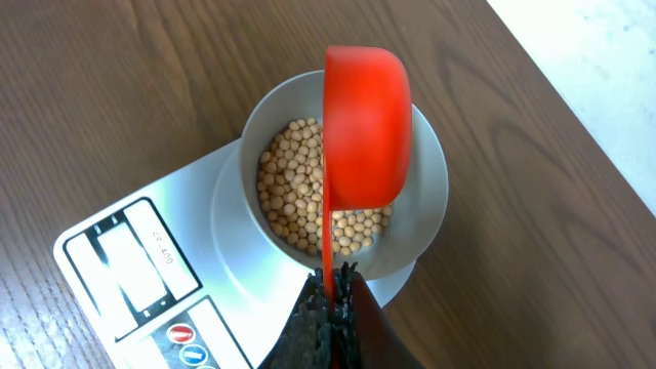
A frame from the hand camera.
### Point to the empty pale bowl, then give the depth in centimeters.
I can't tell, because I don't see any empty pale bowl.

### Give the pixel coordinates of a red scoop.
368,123

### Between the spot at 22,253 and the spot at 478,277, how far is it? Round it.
33 centimetres

